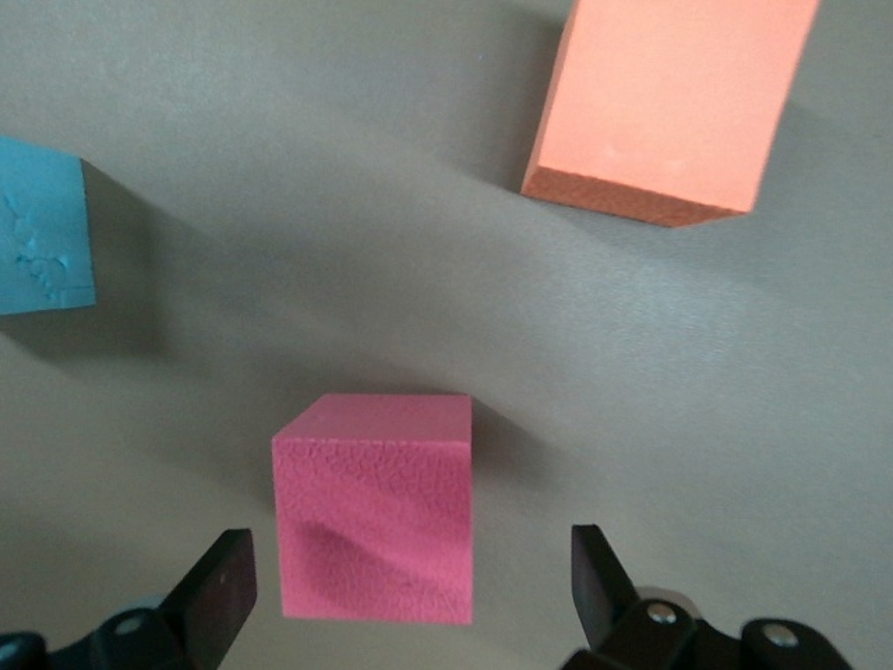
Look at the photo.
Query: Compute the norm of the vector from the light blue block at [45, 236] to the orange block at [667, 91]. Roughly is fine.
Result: About 0.21 m.
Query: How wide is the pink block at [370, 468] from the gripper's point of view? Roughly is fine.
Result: About 0.06 m.
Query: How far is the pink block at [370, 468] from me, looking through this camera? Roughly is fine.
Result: About 0.16 m.
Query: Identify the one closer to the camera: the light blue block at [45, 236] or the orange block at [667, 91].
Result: The orange block.
